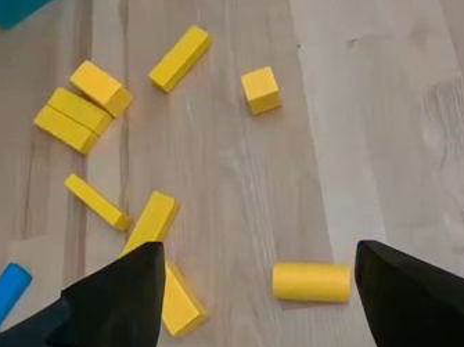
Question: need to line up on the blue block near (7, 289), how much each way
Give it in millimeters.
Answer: The offset is 219 millimetres to the left and 195 millimetres down.

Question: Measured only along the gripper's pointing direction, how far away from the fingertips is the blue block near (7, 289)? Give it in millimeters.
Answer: Looks like 276 millimetres.

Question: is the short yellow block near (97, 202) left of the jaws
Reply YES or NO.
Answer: YES.

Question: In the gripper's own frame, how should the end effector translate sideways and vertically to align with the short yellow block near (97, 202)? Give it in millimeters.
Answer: Aligning the claw with the short yellow block near (97, 202) in the gripper's frame takes 128 millimetres to the left and 112 millimetres down.

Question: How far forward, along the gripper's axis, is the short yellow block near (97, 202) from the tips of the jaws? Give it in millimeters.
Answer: Approximately 297 millimetres.

